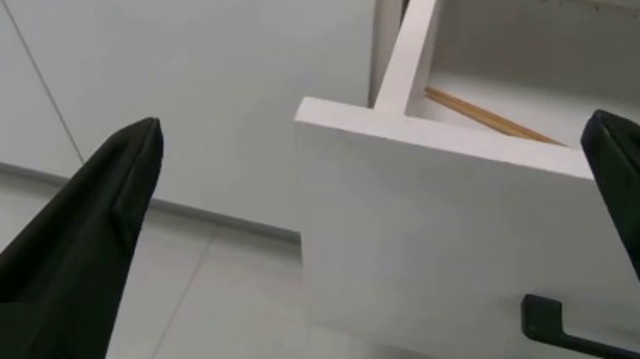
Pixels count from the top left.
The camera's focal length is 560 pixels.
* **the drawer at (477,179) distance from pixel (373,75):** 27 centimetres
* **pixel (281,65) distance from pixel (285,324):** 38 centimetres
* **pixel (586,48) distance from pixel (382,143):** 42 centimetres
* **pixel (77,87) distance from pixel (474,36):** 44 centimetres
